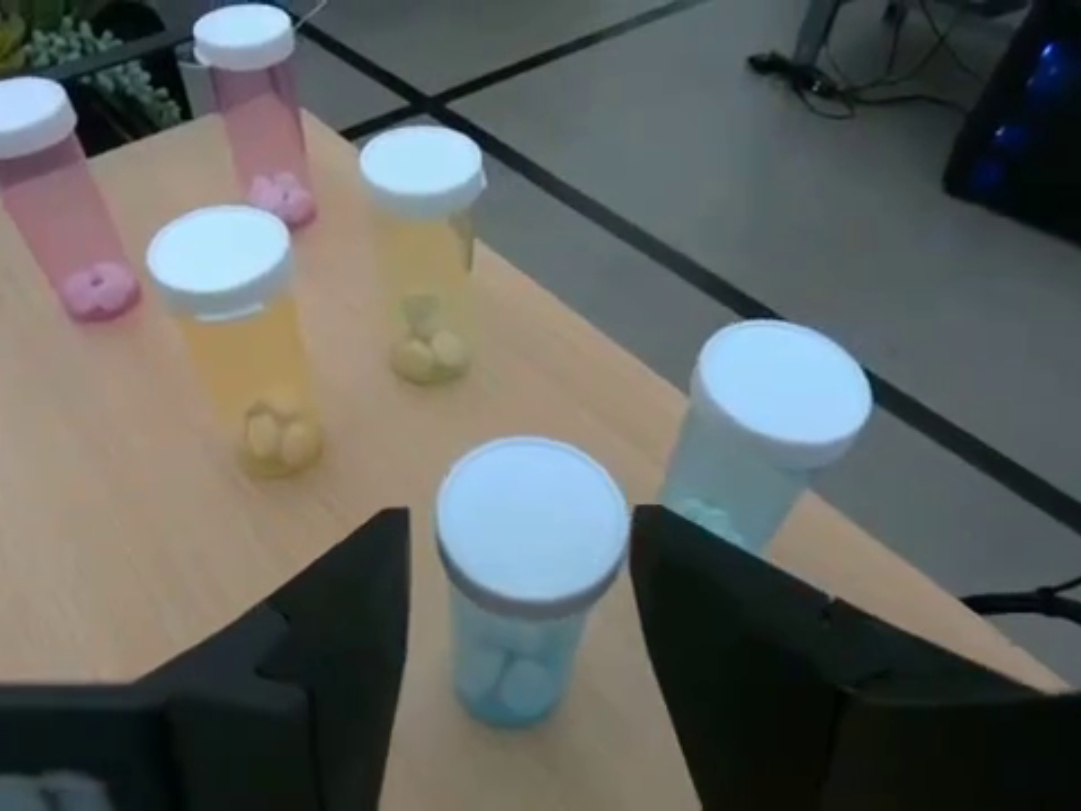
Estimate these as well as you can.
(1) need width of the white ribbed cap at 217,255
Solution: Roughly 1.0 inches.
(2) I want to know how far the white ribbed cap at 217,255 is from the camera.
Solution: 5.3 inches.
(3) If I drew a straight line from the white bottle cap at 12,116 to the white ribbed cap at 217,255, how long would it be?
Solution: Around 3.1 inches, point to point.
